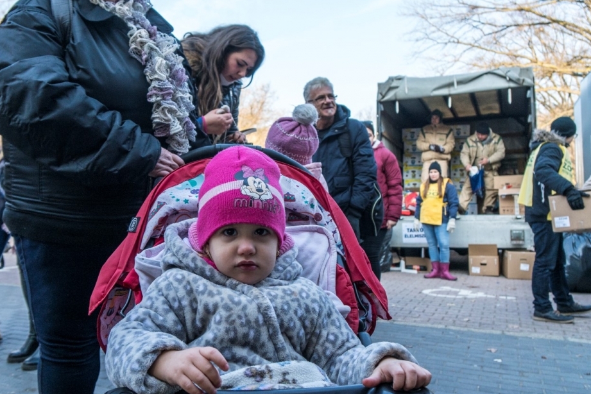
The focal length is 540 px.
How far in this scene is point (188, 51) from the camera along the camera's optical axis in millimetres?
3148

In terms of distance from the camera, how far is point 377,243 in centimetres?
538

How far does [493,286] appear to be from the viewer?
27.0 feet

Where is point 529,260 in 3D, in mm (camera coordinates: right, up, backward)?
(3754, -1014, -8872)

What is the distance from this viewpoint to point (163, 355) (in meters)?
1.35

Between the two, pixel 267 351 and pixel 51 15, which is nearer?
pixel 267 351

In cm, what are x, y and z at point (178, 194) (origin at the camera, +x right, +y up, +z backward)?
(-45, 1, -204)

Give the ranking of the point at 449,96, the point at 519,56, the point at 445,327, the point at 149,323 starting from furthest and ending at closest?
the point at 519,56 > the point at 449,96 > the point at 445,327 > the point at 149,323

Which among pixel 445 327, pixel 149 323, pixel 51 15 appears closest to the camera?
pixel 149 323

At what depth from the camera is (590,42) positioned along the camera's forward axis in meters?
16.8

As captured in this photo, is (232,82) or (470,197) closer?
(232,82)

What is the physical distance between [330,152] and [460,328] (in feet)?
7.26

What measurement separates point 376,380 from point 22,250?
1459 mm

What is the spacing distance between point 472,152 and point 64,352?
10164 mm

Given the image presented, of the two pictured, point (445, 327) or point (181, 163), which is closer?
point (181, 163)

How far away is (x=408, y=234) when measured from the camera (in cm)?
965

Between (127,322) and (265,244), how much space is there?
0.49 m

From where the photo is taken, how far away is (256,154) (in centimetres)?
188

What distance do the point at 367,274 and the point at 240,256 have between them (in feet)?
1.81

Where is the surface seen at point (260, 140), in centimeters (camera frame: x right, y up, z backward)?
(-238, 388, -3645)

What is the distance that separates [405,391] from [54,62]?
1.54m

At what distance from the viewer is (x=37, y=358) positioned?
3.99m

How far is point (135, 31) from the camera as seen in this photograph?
2111mm
